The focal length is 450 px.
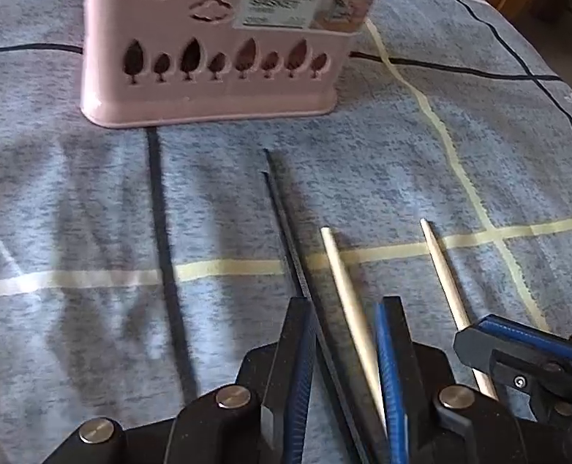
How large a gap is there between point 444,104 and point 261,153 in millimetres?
136

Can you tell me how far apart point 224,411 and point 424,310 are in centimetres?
13.6

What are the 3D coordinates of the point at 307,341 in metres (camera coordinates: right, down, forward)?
(0.005, 0.026, 0.103)

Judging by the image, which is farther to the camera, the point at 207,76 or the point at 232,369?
the point at 207,76

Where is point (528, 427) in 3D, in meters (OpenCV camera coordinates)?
(0.044, 0.038, 0.071)

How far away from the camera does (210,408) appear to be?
8.0 cm

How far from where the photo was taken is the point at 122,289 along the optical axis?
0.546ft

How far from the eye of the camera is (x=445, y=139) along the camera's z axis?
259 millimetres

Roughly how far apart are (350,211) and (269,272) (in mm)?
54

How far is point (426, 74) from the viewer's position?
30.6 centimetres

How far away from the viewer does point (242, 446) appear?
0.075 metres

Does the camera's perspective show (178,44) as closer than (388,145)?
Yes

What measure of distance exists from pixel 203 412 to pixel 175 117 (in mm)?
175

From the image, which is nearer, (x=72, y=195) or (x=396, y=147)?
(x=72, y=195)

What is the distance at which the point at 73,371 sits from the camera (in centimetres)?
14.4

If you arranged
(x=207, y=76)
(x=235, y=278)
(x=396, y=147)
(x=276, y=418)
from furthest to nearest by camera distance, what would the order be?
(x=396, y=147) → (x=207, y=76) → (x=235, y=278) → (x=276, y=418)

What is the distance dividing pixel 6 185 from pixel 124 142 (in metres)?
0.062

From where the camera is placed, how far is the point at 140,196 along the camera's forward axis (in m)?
0.192

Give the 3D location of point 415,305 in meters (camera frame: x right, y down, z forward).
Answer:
(0.057, 0.034, 0.193)

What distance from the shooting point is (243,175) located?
0.696 feet

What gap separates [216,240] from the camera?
0.188 meters

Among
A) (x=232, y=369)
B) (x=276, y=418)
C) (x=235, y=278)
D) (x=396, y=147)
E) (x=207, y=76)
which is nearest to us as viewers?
(x=276, y=418)

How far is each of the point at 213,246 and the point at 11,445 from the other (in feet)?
0.379
